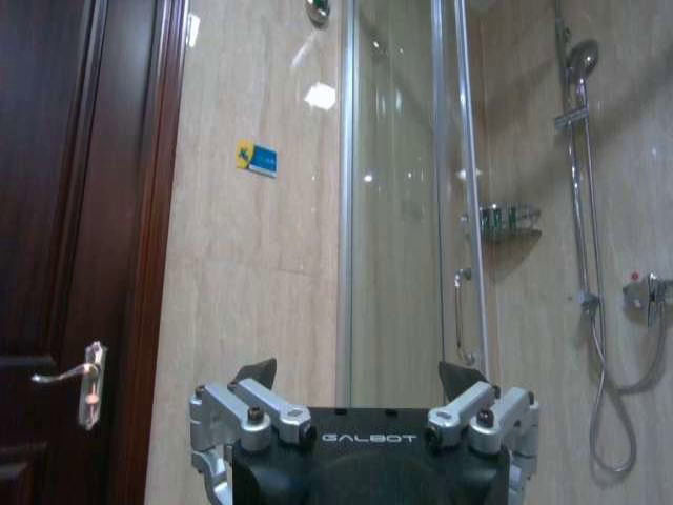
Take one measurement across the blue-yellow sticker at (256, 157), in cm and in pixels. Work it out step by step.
True size ≈ 11.7 cm
Edge pixels: (236, 152), (276, 163)
Size in the image = √((276 - 236)² + (163 - 152)²) = 41 px
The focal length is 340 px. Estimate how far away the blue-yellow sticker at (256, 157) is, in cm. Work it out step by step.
Depth = focal length × true size / size in the image = 340 × 11.7 / 41 = 97.0 cm
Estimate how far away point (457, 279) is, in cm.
76.4
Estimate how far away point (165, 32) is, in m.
0.90
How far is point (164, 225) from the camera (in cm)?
83.0
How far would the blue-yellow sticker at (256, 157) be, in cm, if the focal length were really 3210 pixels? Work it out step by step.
Depth = focal length × true size / size in the image = 3210 × 11.7 / 41 = 916.0 cm
